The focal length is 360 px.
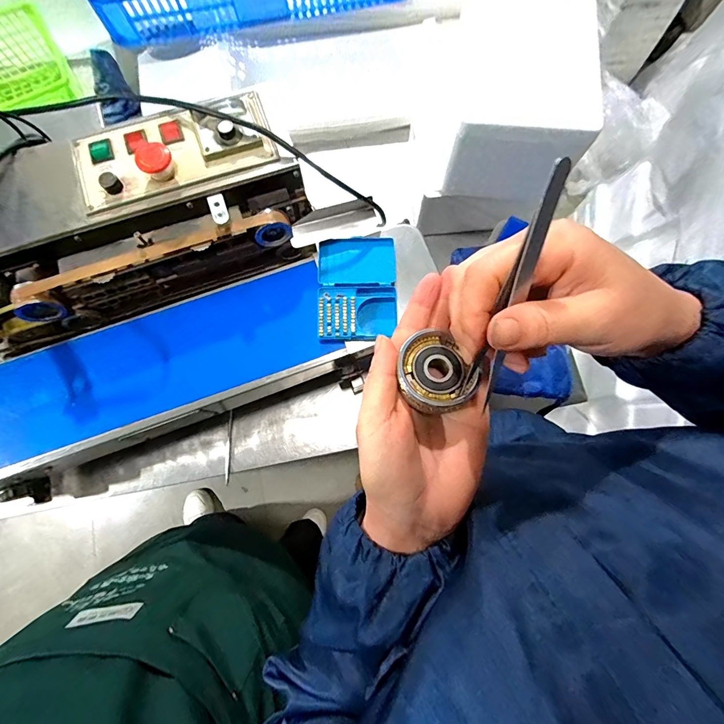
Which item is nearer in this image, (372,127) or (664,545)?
(664,545)

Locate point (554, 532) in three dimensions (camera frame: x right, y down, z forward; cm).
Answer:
(9.8, 8.7, 18.6)

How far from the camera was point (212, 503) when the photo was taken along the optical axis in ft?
4.023

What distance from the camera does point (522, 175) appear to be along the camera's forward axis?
52.1cm

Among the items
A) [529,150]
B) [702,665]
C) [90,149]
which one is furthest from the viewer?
[529,150]

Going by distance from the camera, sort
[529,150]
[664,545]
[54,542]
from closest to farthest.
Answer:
1. [664,545]
2. [529,150]
3. [54,542]

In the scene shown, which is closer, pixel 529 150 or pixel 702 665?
pixel 702 665

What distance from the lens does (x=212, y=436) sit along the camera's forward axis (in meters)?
0.613

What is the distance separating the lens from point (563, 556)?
6.95 inches

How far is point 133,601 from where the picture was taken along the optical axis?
38.4 cm

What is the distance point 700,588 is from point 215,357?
48.9 cm

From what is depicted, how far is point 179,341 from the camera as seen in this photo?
484mm

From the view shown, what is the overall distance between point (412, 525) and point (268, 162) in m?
0.425

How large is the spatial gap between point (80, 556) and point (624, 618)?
5.163 ft

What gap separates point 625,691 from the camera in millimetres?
141

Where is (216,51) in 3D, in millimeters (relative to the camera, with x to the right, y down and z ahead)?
(-286, -609, 716)

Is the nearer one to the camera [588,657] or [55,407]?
[588,657]

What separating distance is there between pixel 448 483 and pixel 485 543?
3.4 cm

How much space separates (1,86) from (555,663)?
3.969 feet

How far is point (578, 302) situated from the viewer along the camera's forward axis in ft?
0.534

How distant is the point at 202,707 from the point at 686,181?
4.512 feet

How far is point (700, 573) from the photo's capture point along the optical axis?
15.2 centimetres

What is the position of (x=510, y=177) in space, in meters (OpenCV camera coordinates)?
(0.216, -0.268, 0.530)
